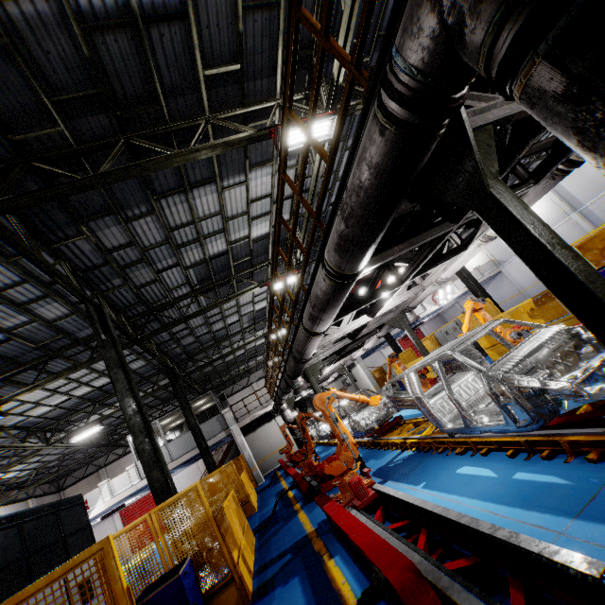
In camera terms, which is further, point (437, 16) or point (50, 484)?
point (50, 484)

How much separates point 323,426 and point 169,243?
1419 centimetres

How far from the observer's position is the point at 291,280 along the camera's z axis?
14398 mm

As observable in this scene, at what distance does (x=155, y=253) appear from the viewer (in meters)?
10.2

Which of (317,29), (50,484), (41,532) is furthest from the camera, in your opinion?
(50,484)

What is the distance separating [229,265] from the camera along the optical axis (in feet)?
43.5

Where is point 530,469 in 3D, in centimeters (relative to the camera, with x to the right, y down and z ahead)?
(318, 232, 421)

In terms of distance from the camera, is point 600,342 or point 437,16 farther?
point 600,342

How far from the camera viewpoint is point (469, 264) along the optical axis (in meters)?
33.5

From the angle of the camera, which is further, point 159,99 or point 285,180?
point 159,99

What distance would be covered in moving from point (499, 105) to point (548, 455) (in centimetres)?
446

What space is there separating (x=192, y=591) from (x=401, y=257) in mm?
7033

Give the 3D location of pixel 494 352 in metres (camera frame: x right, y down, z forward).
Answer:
(7.80, 2.01, 12.26)

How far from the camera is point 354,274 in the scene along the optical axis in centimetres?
351

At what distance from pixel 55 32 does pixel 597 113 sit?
7.25 meters

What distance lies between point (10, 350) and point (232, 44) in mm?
11813

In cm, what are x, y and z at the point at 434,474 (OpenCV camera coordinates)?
(257, 334, 589)

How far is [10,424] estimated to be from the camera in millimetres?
14805

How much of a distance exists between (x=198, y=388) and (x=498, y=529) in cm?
2447

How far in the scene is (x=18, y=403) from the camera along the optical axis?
13516 mm

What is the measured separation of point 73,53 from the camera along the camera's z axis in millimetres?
5148

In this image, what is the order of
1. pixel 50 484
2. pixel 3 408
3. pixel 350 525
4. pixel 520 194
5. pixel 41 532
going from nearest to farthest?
pixel 350 525 < pixel 520 194 < pixel 41 532 < pixel 3 408 < pixel 50 484

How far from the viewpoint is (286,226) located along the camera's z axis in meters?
5.56
